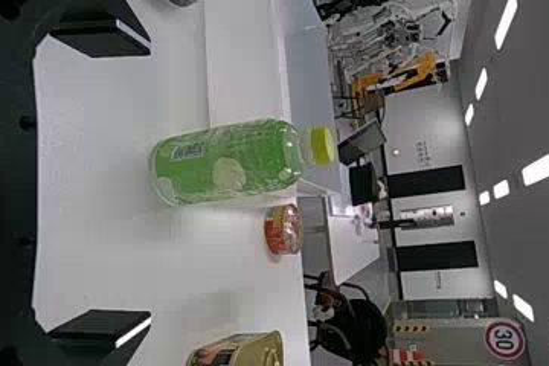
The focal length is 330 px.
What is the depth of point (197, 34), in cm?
38.1
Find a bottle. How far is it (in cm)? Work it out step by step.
Position in the image: (229, 162)
Edges: (153, 175), (333, 143)
Apparent span = sqrt((333 - 153)^2 + (175 - 143)^2) = 183 px
Actual span: about 15.5 cm
Depth = focal length * actual span / apparent span = 330 * 15.5 / 183 = 28.0 cm
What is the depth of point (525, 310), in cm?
622.6
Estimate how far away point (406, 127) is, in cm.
853.4
